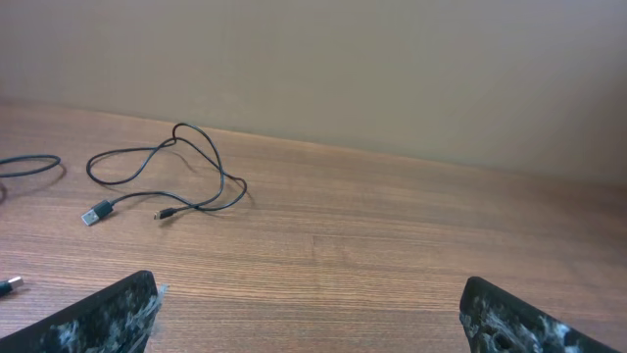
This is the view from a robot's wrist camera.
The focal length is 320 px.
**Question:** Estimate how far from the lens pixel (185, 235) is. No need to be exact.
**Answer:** 349 mm.

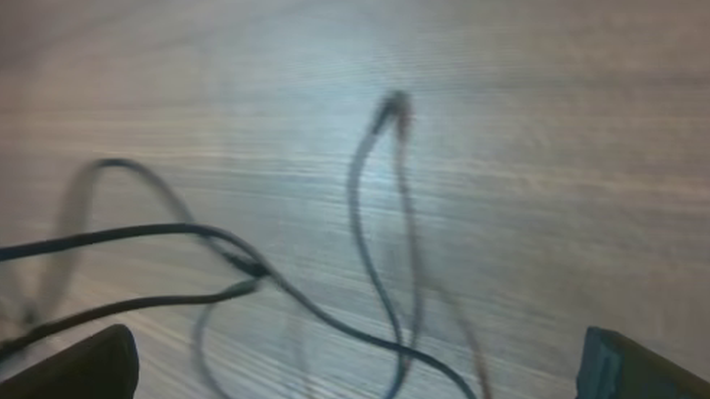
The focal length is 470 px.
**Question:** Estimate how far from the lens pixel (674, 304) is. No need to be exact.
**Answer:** 192 mm.

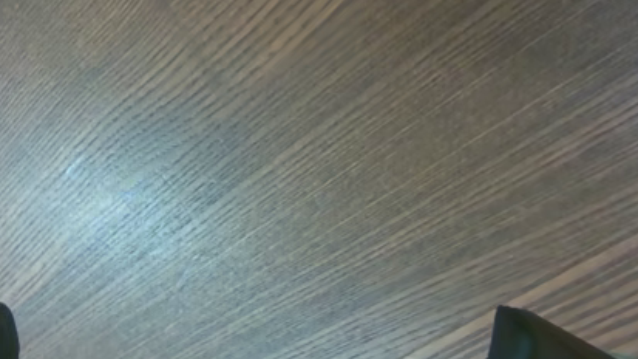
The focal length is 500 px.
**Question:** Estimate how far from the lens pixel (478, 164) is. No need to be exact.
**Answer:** 181 mm.

